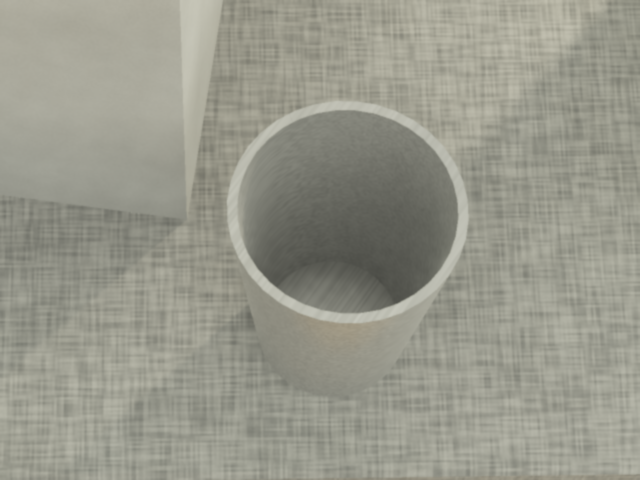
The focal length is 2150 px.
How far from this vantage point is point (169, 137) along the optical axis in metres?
0.687

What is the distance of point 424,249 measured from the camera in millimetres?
688

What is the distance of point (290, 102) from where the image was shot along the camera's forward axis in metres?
0.766

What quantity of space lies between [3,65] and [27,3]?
0.043 metres

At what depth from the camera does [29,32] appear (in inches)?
24.88

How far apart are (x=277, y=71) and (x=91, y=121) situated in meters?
0.107

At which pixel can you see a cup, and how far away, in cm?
(343, 239), 72.5 cm

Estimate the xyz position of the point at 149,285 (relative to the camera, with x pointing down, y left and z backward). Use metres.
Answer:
(0.016, 0.058, -0.737)

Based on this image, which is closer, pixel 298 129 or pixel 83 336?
pixel 298 129

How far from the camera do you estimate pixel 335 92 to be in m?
0.769

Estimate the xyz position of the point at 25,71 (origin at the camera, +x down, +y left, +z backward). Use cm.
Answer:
(-5.1, 9.0, -65.6)

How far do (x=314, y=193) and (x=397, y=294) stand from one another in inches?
2.11

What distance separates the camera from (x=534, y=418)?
72.5 centimetres

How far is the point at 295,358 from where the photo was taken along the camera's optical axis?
686 mm

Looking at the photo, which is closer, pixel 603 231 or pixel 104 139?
pixel 104 139

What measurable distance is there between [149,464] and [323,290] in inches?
3.31

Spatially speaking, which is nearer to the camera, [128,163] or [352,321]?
[352,321]

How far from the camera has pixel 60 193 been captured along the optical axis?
740 millimetres
